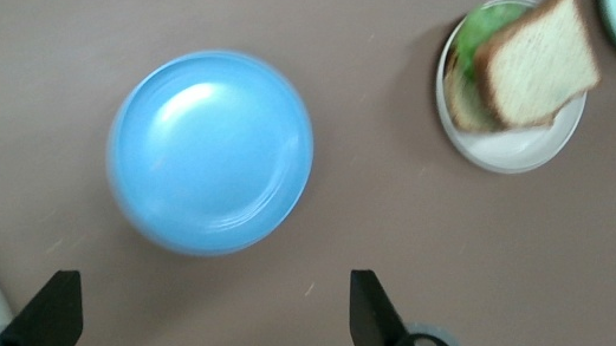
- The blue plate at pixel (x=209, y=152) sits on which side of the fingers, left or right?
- Left
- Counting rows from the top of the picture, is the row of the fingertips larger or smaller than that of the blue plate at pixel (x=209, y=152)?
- Larger
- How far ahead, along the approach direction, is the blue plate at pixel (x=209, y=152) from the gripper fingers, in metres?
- About 0.306 m
